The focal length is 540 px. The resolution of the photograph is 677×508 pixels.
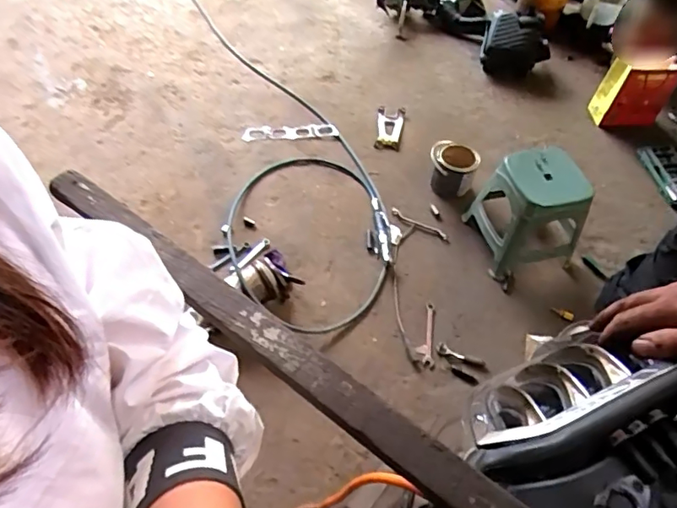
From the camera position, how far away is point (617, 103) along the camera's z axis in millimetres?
2160

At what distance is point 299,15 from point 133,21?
0.770m

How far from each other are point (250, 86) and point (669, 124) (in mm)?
1753

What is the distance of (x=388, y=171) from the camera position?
205.8 centimetres

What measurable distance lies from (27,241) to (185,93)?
6.846 feet

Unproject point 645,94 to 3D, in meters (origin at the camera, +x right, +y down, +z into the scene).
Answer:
(1.195, -0.623, 2.087)

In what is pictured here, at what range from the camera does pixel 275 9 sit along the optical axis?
270.2cm

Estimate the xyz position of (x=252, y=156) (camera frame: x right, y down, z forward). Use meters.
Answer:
(-0.320, -0.364, 2.001)

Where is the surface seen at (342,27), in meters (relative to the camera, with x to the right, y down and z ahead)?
(0.018, -1.045, 2.471)

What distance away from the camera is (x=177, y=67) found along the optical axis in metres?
2.306

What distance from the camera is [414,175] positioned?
2.031 m

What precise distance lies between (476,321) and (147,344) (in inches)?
62.25

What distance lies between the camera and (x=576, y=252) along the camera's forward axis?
1899mm

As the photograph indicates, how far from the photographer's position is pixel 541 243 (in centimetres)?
176.1

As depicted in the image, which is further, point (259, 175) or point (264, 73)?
point (264, 73)

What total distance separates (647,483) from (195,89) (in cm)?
215.1

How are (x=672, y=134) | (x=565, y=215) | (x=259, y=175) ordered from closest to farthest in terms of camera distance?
(x=565, y=215), (x=259, y=175), (x=672, y=134)

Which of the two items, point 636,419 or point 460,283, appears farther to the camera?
point 460,283

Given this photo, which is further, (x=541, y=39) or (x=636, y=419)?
(x=541, y=39)

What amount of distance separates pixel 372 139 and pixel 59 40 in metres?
1.432

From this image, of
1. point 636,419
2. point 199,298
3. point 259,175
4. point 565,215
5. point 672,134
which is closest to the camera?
point 636,419

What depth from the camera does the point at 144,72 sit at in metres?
2.231

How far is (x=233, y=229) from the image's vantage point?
1.803m
